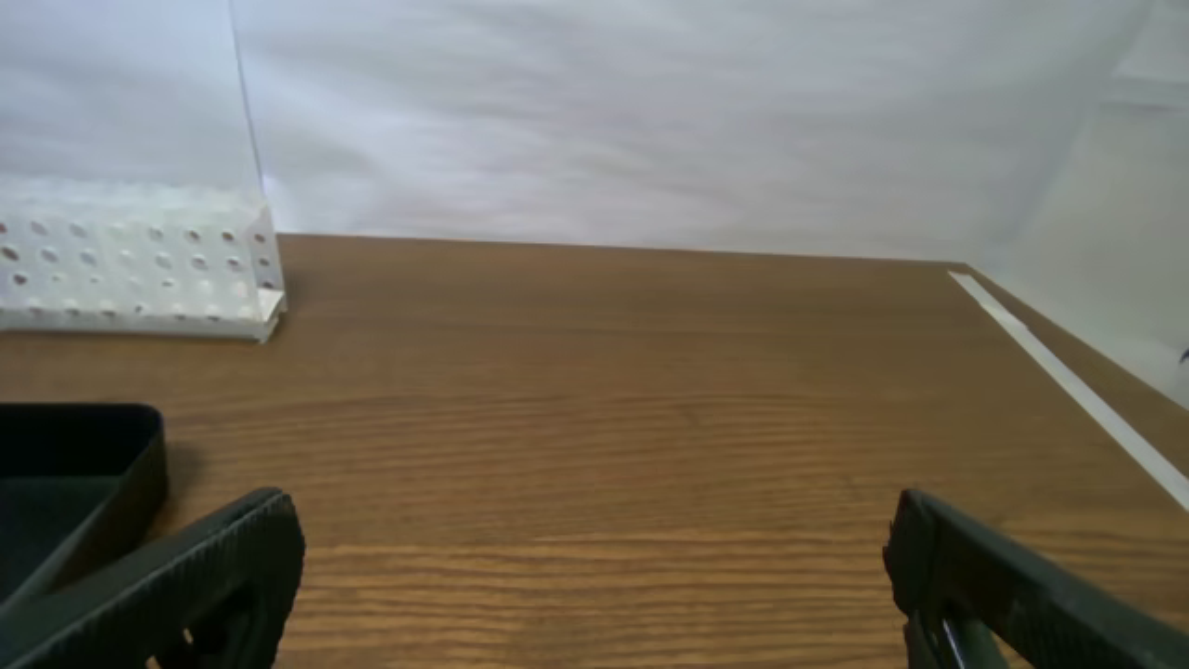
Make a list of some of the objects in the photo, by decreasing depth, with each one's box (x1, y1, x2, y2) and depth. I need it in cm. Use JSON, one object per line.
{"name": "white perforated rack", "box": [0, 178, 286, 340], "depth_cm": 38.9}
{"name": "black plastic bin", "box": [0, 403, 167, 615], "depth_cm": 30.3}

